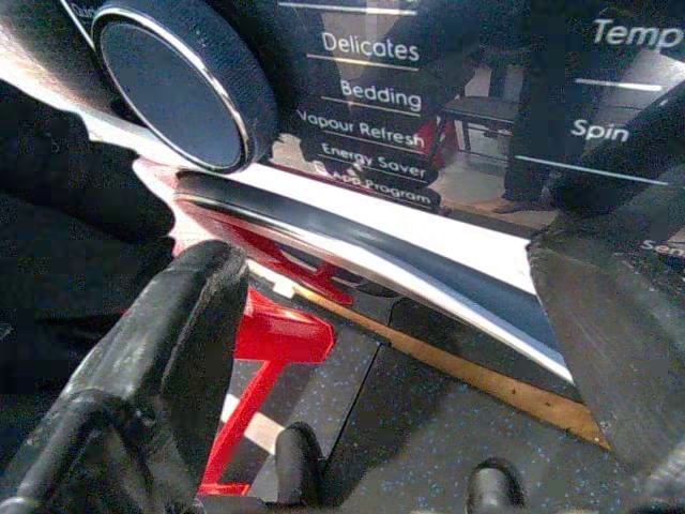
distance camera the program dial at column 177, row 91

10.8 cm.

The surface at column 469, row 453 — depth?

61.1 cm.

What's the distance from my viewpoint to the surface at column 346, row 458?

67.6 cm.

